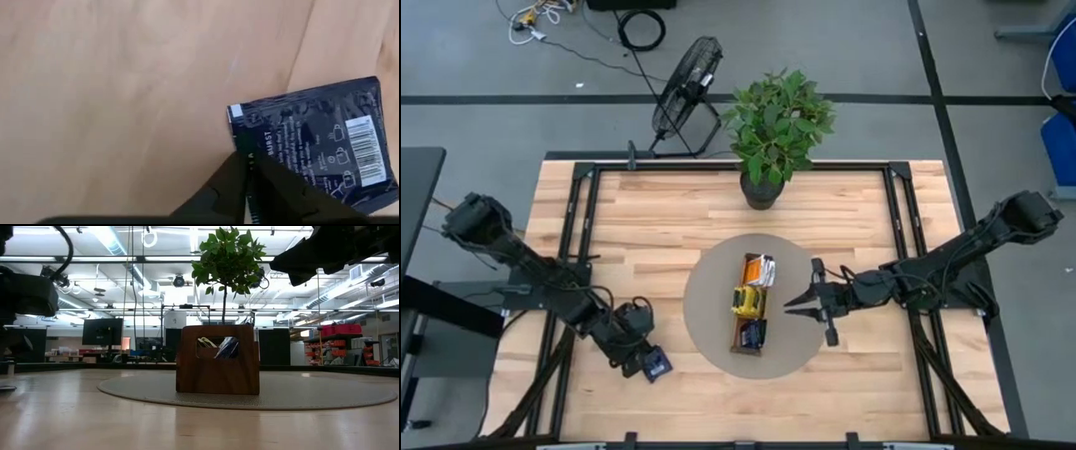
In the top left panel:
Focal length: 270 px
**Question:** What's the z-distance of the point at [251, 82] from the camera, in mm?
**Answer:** Maybe 89 mm.

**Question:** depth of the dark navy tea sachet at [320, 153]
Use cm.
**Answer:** That's 9.0 cm.

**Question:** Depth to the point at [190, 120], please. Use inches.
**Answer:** 3.3 in.

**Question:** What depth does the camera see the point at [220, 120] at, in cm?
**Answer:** Roughly 8.6 cm from the viewpoint.

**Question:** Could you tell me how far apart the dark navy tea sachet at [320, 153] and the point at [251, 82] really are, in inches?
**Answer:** My estimate is 1.4 in.

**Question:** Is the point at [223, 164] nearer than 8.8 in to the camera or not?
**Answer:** yes

